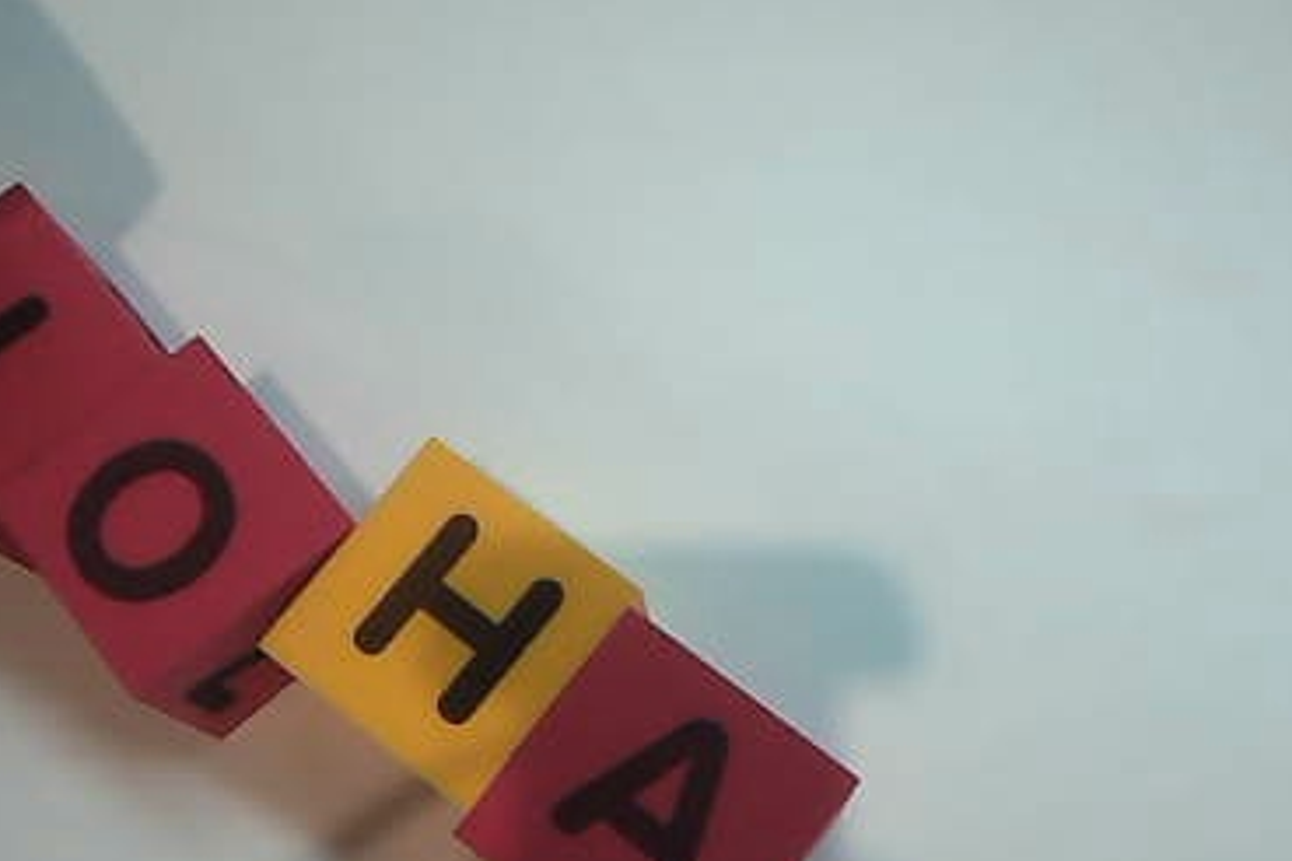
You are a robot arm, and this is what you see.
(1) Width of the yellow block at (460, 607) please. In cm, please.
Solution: 4.8 centimeters
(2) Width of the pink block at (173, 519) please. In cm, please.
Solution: 4.9 centimeters
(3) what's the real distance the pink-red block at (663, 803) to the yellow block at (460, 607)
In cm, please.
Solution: 5.0 centimeters
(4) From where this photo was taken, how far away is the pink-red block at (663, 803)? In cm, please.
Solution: 27.2 centimeters
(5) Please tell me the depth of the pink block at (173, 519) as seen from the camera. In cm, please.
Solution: 29.3 centimeters
